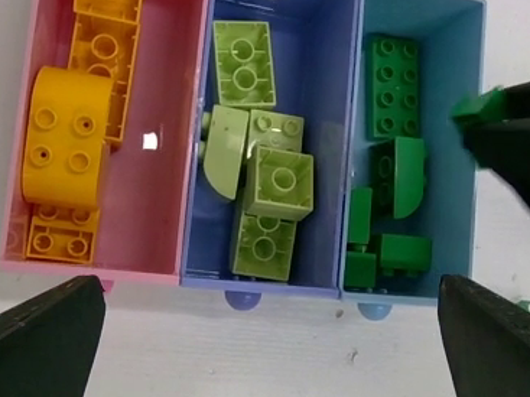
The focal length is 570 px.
Of right or left, which half of the picture contains the part of the light blue bin seen at column 458, row 182?
right
Which way should the light blue bin seen at column 458, row 182 slide to reach the farther side edge of the photo, right or left?
left
